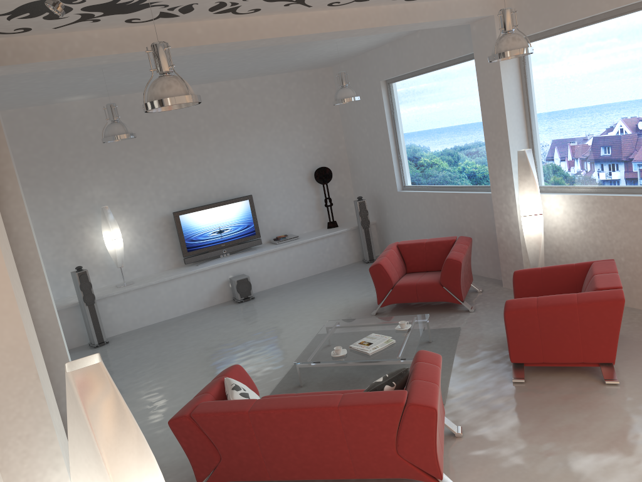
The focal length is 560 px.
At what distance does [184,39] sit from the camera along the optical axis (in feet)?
15.8

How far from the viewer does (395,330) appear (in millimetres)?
5658

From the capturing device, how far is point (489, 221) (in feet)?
24.5

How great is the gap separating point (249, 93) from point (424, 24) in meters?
4.23

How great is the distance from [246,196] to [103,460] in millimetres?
7792

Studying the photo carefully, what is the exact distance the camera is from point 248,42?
5.15 meters

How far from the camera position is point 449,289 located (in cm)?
659

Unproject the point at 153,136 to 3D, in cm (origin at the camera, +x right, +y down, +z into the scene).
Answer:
(-267, -167, 890)

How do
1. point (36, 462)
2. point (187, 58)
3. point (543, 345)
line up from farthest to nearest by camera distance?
point (187, 58), point (543, 345), point (36, 462)

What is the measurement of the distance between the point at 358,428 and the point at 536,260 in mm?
3802

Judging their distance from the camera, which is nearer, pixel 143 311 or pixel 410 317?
pixel 410 317

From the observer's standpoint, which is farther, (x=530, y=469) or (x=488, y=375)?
(x=488, y=375)

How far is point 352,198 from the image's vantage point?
10594 millimetres

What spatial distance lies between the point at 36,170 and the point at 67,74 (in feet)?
8.58

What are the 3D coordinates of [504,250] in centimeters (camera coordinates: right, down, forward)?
(233, 12, 706)

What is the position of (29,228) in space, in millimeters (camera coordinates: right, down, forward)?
(-2314, -102, 4418)

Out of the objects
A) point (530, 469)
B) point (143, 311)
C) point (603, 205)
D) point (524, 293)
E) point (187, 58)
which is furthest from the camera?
point (143, 311)

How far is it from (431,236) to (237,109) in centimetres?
388

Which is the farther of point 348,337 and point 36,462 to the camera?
point 348,337

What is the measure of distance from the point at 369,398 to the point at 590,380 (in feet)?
7.39

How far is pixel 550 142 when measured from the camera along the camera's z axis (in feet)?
21.1

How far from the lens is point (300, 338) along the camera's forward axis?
22.2 feet

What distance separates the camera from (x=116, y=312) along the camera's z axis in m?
8.32
